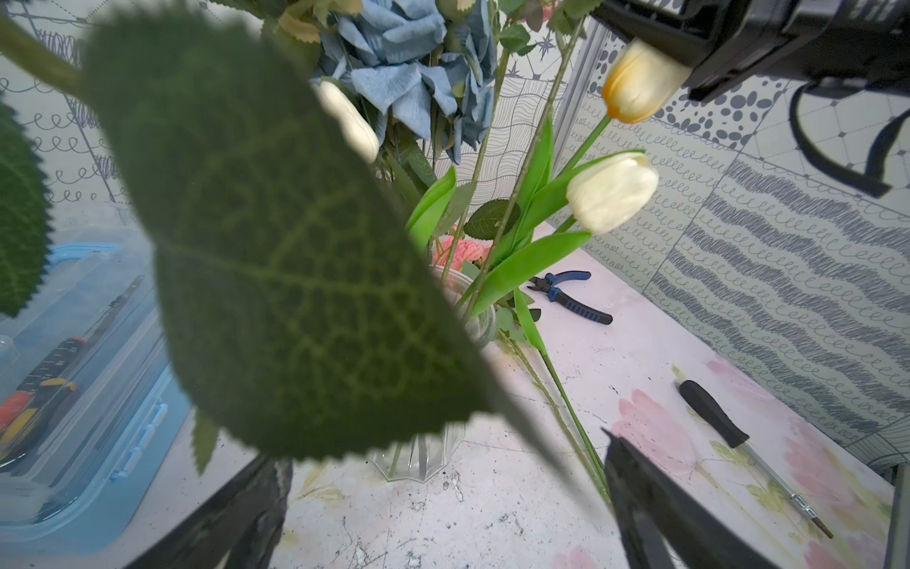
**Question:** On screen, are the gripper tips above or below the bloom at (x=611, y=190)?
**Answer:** below

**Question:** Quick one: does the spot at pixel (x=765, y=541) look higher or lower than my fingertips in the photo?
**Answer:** lower

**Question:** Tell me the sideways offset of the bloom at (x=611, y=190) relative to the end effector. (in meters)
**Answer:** 0.084 meters to the right

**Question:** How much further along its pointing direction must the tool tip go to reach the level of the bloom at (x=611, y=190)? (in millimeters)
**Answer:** 103 millimeters

